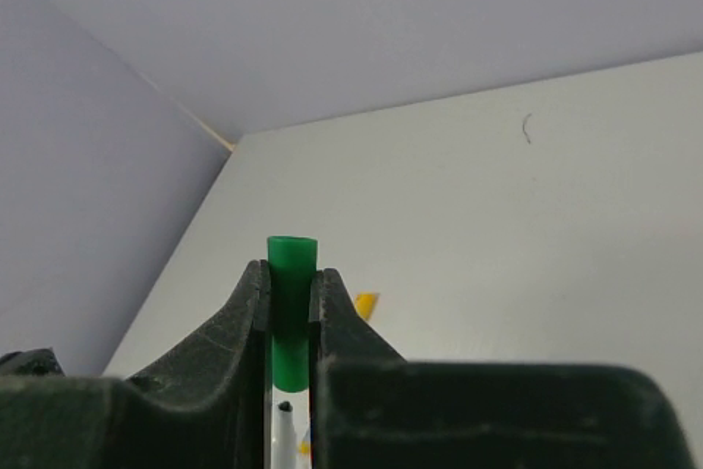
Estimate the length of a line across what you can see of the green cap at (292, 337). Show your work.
True span ~ 3.9 cm
Endpoints: (292, 238), (292, 392)
Span in the image = 392 - 238 = 154 px
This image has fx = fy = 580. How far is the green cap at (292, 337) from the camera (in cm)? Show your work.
Distance = focal length * true span / span in the image = 580 * 3.9 / 154 = 14.7 cm
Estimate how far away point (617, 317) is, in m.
0.357
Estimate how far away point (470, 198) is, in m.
0.495
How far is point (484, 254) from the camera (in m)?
0.452
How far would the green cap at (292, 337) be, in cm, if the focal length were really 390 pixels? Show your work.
Distance = focal length * true span / span in the image = 390 * 3.9 / 154 = 9.9 cm
